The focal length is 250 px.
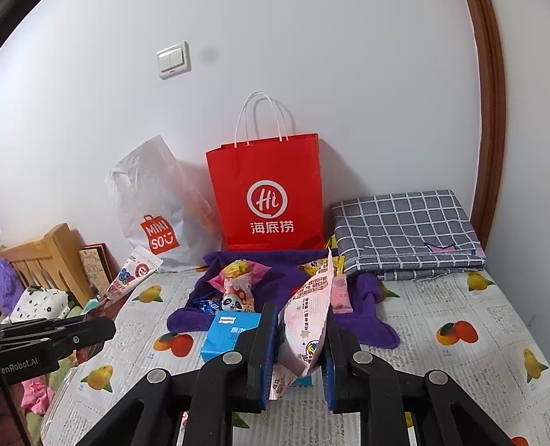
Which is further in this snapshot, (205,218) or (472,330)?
(205,218)

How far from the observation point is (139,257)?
0.624ft

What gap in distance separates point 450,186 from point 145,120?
0.843 meters

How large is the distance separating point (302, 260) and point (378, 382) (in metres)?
0.482

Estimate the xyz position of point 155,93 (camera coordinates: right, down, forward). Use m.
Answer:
(-0.319, -0.346, 0.539)

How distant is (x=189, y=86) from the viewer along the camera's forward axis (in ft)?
1.727

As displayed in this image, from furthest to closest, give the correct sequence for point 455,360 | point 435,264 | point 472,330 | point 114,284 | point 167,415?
point 435,264 → point 472,330 → point 455,360 → point 114,284 → point 167,415

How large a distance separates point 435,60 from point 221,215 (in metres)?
0.644

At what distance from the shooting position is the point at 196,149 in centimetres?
59.9

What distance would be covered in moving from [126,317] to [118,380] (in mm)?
165

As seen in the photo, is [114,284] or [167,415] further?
[114,284]

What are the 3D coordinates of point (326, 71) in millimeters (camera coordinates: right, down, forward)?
(108, -348, 482)

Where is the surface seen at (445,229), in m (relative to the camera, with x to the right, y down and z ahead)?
(0.400, 0.007, 0.488)

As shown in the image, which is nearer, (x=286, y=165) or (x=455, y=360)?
(x=455, y=360)

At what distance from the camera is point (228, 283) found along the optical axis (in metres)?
0.406

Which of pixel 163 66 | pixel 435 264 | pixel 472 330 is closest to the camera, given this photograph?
pixel 472 330

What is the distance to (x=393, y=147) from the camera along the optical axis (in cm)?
53.8

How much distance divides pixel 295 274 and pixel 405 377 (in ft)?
1.498

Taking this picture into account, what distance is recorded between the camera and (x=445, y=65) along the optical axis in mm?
414

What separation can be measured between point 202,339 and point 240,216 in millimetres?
271

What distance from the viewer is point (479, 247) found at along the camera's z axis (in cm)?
42.3

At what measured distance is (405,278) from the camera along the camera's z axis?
439 mm

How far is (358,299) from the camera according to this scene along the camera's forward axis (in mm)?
407
